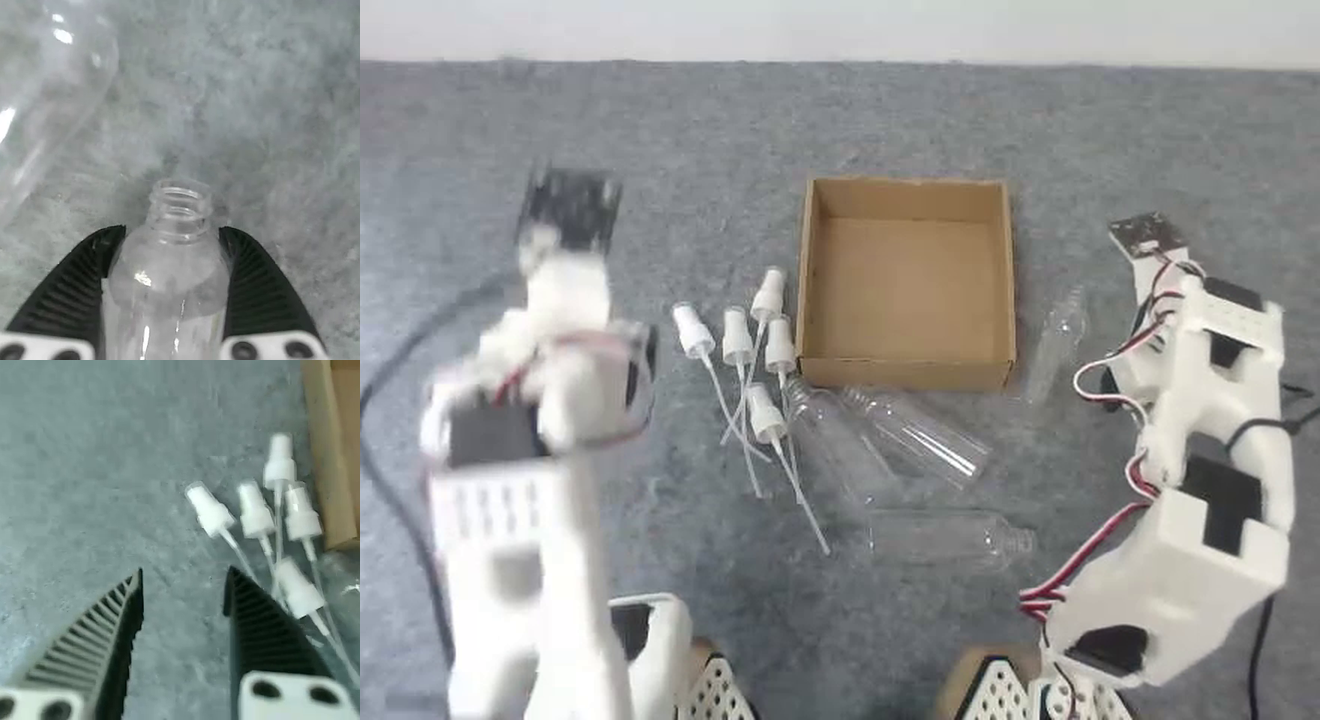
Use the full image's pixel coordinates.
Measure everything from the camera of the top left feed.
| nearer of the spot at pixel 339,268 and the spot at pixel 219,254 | the spot at pixel 219,254 |
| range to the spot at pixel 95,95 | 11 centimeters |
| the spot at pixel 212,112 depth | 12 centimeters |
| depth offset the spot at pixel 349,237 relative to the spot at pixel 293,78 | 2 centimeters |
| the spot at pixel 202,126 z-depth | 12 centimeters |
